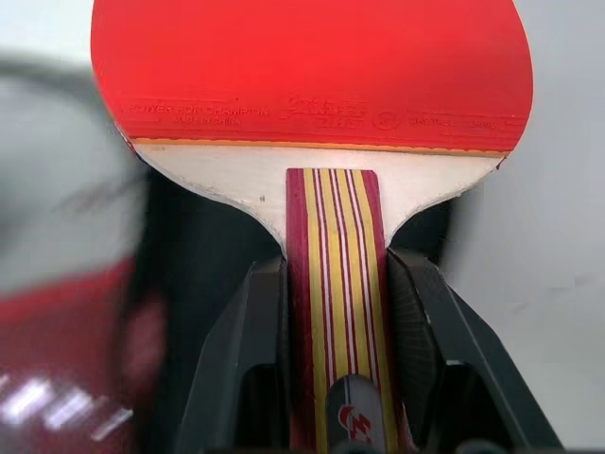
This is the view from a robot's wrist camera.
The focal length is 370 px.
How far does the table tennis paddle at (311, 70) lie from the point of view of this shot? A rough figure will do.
Roughly 0.11 metres.
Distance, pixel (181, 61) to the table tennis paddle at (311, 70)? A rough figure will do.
About 0.04 metres apart.
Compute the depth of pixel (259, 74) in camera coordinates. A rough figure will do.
0.11 metres, roughly.
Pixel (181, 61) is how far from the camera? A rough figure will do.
Depth: 0.10 metres.
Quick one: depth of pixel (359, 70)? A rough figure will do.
Roughly 0.11 metres.
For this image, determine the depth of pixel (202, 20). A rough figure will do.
About 0.10 metres.
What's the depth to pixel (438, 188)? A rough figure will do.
That's 0.11 metres.
